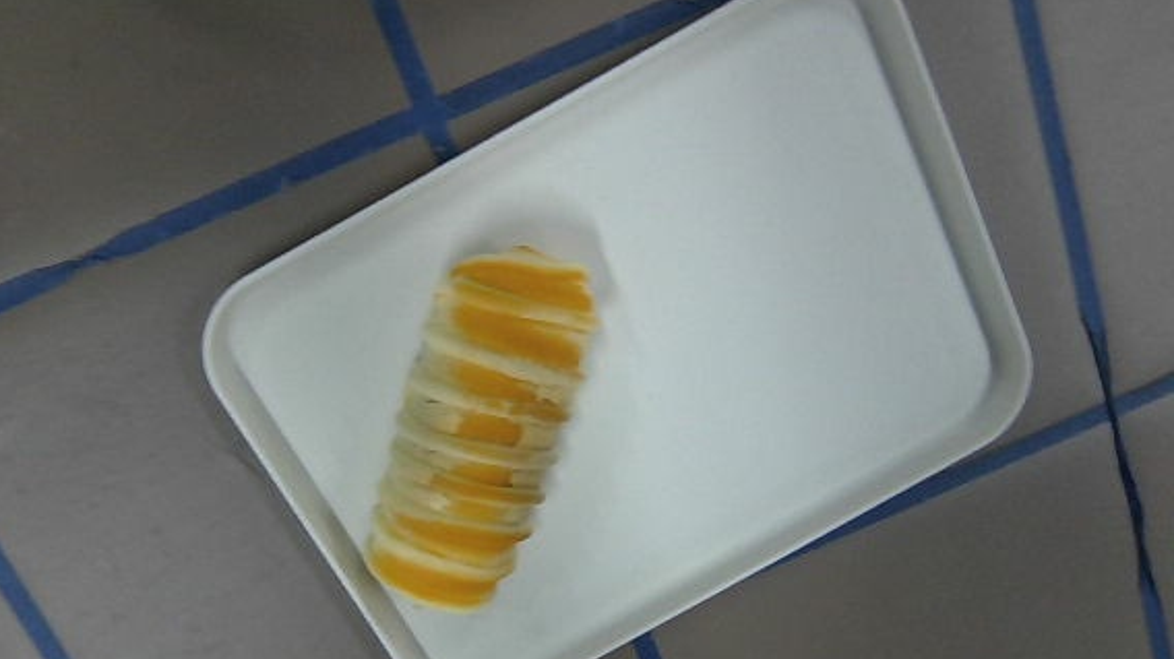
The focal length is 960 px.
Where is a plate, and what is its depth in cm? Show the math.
Location: (809, 346)
Opposite edges: (309, 531), (959, 166)
Size in pixels = √((959 - 309)² + (531 - 166)²) = 745 px
Actual size ≈ 30.5 cm
Depth = focal length · actual size / size in pixels = 960 · 30.5 / 745 = 39.3 cm
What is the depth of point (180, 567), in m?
0.408
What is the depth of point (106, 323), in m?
0.378
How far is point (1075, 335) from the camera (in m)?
0.424
